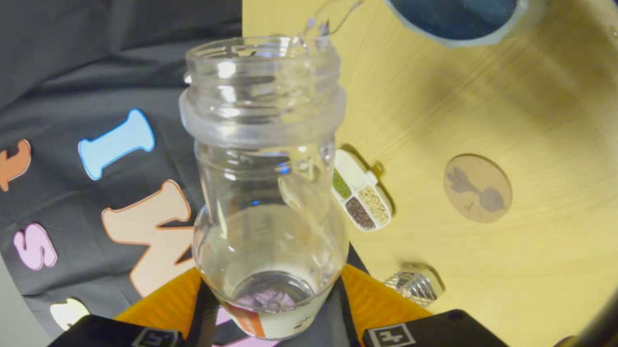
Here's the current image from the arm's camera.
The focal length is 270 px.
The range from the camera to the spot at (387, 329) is three inches.
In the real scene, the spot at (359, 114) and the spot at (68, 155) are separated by thirty-nine inches, point to point.
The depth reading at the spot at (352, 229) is twenty-two inches.
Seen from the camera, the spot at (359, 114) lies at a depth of fourteen inches.
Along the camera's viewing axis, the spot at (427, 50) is eight inches out.
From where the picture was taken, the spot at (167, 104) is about thirty inches away.
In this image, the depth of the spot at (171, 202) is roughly twenty-eight inches.
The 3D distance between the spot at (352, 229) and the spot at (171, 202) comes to twenty inches.
